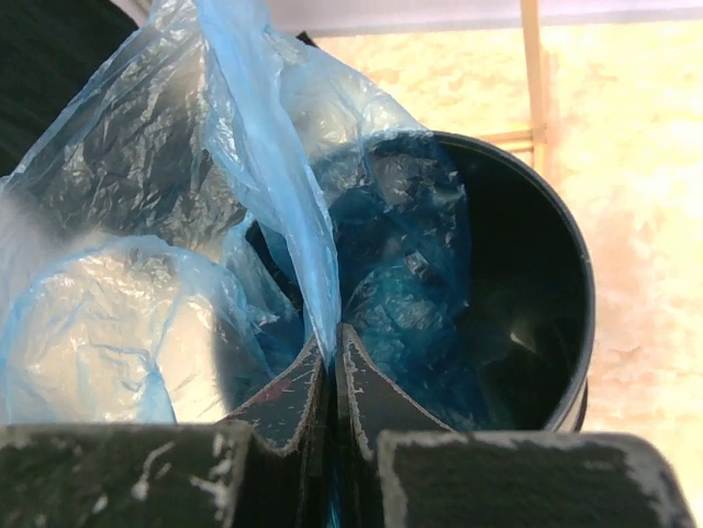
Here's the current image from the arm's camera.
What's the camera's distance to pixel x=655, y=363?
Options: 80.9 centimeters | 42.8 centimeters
42.8 centimeters
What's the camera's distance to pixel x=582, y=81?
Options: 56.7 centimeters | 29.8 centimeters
56.7 centimeters
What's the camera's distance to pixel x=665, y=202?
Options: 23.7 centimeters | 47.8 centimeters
47.8 centimeters
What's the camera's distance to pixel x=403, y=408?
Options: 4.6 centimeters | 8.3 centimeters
8.3 centimeters
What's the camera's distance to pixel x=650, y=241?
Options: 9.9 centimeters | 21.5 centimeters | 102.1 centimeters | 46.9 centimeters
46.9 centimeters
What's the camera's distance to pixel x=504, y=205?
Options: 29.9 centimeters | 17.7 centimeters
29.9 centimeters
